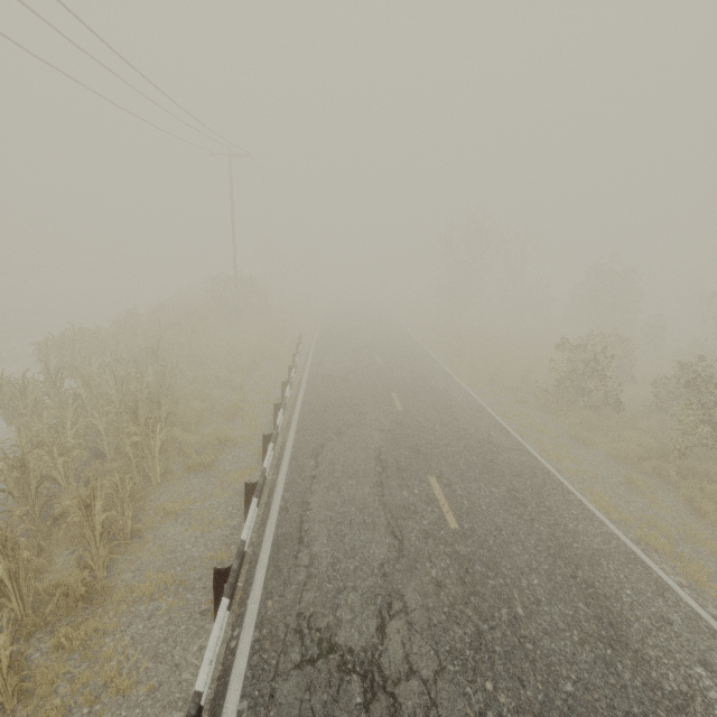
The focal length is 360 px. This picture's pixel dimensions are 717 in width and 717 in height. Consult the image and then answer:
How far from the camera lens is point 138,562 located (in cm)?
616

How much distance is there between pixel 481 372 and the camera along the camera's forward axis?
19.4m

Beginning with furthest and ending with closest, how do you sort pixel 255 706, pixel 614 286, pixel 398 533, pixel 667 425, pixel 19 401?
pixel 614 286 → pixel 667 425 → pixel 19 401 → pixel 398 533 → pixel 255 706

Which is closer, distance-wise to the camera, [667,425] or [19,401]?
[19,401]

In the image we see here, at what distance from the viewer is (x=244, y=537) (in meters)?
5.58

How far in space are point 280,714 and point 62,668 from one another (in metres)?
2.83

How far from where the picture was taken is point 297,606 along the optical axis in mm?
5395

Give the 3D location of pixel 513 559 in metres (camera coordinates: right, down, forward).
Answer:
(2.82, 3.65, 6.51)

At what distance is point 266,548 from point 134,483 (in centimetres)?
392

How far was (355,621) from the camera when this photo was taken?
520cm

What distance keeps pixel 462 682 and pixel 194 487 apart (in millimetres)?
6365

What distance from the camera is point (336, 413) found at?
39.9 ft

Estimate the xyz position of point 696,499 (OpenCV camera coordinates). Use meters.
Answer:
(8.42, 3.51, 8.94)

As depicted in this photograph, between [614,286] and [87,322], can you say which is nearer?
[87,322]

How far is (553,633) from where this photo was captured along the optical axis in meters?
5.21

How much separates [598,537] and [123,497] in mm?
9459

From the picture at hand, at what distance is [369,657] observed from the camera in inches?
187

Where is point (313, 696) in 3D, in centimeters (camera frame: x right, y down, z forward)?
(-54, 404, 429)

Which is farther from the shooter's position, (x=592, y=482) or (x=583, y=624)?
(x=592, y=482)

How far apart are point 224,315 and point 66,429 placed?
19413 mm

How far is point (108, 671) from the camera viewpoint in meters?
4.45

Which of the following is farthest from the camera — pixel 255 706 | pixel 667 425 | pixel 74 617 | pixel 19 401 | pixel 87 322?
pixel 87 322

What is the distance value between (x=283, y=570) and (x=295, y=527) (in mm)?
1017
